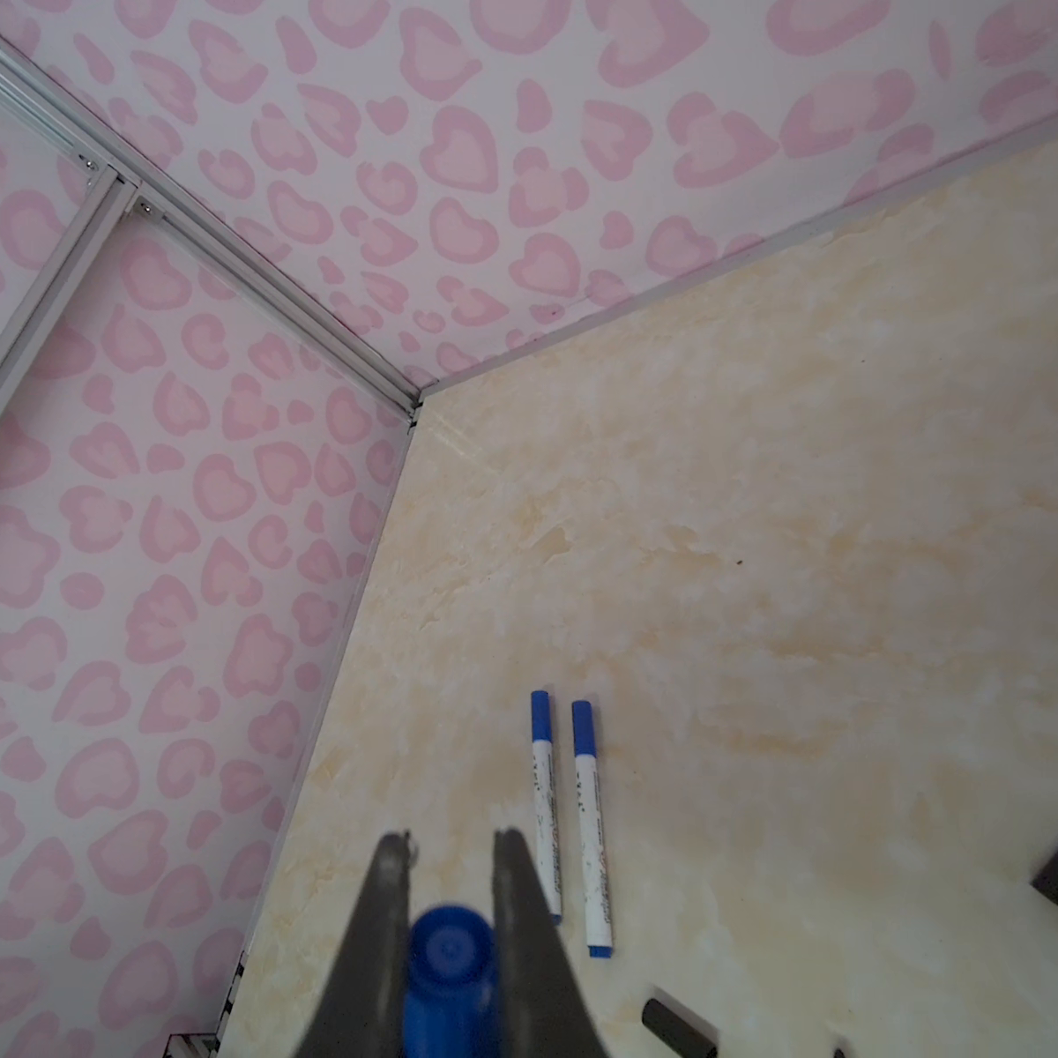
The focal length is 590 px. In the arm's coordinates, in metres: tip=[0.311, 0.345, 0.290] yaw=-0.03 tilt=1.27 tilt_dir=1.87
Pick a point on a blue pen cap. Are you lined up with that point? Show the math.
Blue pen cap: pixel (581, 707)
Spot straight below the gripper: (914, 962)
Gap right in the picture ≈ -0.133 m
Gap up in the picture ≈ 0.141 m
Picture right, in the arm's axes = (cos(yaw), sin(yaw)) = (cos(-0.03), sin(-0.03)) = (1.000, -0.030)
Picture up, in the arm's axes = (-sin(yaw), cos(yaw)) = (0.030, 1.000)
Move = gap right · picture right + gap up · picture up = -0.133 · (1.000, -0.030) + 0.141 · (0.030, 1.000) = (-0.129, 0.145) m
Target = tip + move = (0.311, 0.345) + (-0.129, 0.145) = (0.182, 0.490) m
Length of the move = √((-0.129)² + 0.145²) = 0.194 m
Lined up (within 0.02 m)? 0.194 ≥ 0.02, so no
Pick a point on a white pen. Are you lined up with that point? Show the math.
White pen: pixel (599, 905)
Spot straight below the gripper: (914, 962)
Gap right in the picture ≈ -0.141 m
Gap up in the picture ≈ 0.033 m
Picture right, in the arm's axes = (cos(yaw), sin(yaw)) = (cos(-0.03), sin(-0.03)) = (1.000, -0.030)
Picture up, in the arm's axes = (-sin(yaw), cos(yaw)) = (0.030, 1.000)
Move = gap right · picture right + gap up · picture up = -0.141 · (1.000, -0.030) + 0.033 · (0.030, 1.000) = (-0.140, 0.037) m
Target = tip + move = (0.311, 0.345) + (-0.140, 0.037) = (0.171, 0.382) m
Length of the move = √((-0.140)² + 0.037²) = 0.145 m
Lined up (within 0.02 m)? 0.145 ≥ 0.02, so no
